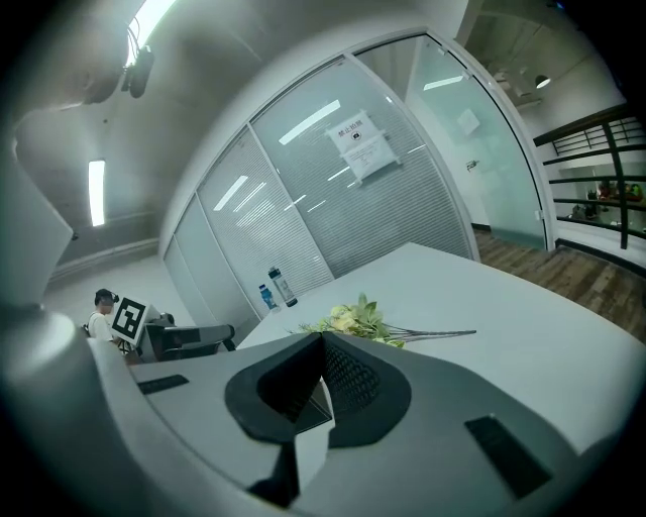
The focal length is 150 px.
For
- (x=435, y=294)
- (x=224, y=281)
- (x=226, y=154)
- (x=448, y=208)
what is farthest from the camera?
(x=224, y=281)

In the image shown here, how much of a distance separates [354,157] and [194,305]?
344.7cm

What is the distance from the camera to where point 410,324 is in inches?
11.34

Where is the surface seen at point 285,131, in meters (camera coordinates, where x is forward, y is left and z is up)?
(1.067, 0.316, 1.080)

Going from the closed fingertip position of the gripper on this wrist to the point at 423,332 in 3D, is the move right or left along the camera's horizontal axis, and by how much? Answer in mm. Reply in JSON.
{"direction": "right", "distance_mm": 192}

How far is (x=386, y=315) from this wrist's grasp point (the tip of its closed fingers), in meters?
0.328

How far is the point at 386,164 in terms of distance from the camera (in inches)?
36.12

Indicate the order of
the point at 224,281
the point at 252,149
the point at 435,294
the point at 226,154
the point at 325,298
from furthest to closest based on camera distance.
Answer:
1. the point at 224,281
2. the point at 226,154
3. the point at 252,149
4. the point at 325,298
5. the point at 435,294

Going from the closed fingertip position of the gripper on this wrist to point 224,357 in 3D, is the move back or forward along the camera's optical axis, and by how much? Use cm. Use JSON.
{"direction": "back", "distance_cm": 4.7}

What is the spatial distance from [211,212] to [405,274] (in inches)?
80.47

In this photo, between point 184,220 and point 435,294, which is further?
point 184,220

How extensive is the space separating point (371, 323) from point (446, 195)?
1109mm

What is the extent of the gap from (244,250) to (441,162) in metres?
1.895

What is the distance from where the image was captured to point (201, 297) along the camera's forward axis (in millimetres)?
2146

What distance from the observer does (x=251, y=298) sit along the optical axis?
1675 millimetres

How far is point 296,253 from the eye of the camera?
131.8 centimetres

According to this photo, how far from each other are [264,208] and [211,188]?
0.897 meters

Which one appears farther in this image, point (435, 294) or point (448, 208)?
point (448, 208)

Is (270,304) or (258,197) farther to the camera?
(258,197)

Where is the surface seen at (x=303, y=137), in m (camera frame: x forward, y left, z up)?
(1.040, 0.151, 0.970)

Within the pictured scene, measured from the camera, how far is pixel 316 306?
68.1 cm

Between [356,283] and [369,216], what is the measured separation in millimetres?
585

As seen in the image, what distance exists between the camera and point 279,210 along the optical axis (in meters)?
1.267

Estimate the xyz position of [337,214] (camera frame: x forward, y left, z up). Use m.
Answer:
(1.127, -0.118, 0.328)

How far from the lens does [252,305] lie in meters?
1.699

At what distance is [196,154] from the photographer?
1.462 meters

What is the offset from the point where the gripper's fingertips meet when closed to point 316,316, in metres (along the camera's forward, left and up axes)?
(0.477, 0.015, -0.181)
